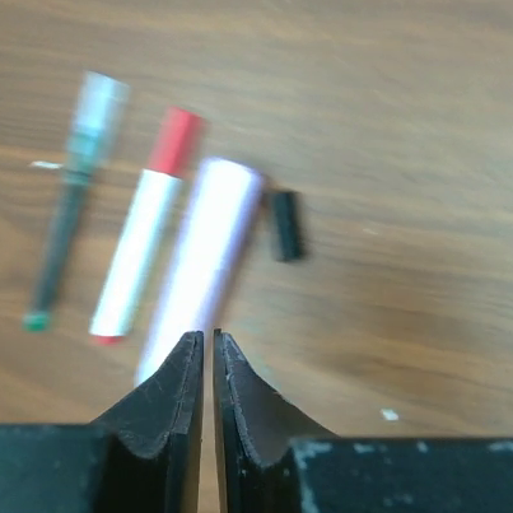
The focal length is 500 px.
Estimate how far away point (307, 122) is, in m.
0.21
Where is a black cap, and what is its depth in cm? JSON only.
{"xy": [289, 243], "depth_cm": 21.3}
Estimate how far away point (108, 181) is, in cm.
25.7
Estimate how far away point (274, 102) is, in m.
0.22
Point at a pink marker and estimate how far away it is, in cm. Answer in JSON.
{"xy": [227, 192], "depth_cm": 21.2}
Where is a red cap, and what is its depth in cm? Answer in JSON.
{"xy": [181, 125], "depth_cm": 22.7}
